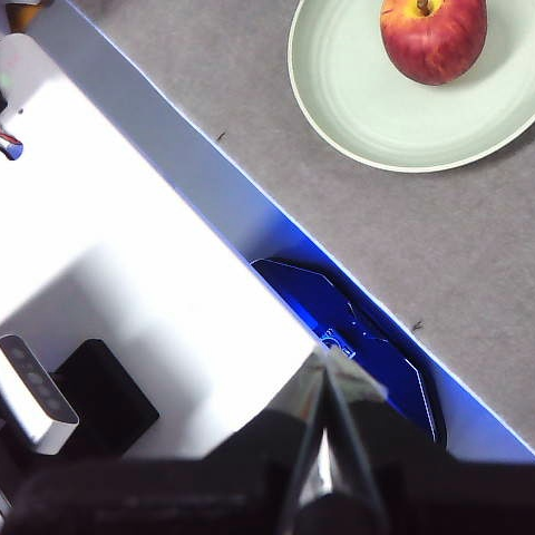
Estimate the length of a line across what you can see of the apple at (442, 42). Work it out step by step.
Actual size ≈ 6.5 cm
Edges: (383, 42), (484, 42)
Apparent size = 484 - 383 = 101 px
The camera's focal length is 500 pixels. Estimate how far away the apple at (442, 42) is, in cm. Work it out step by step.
Distance = focal length × actual size / apparent size = 500 × 6.5 / 101 = 32.2 cm
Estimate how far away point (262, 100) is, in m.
0.409
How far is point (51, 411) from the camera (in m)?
0.297
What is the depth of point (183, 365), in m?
0.390
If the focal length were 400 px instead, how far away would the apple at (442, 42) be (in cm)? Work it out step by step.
Distance = focal length × actual size / apparent size = 400 × 6.5 / 101 = 25.7 cm
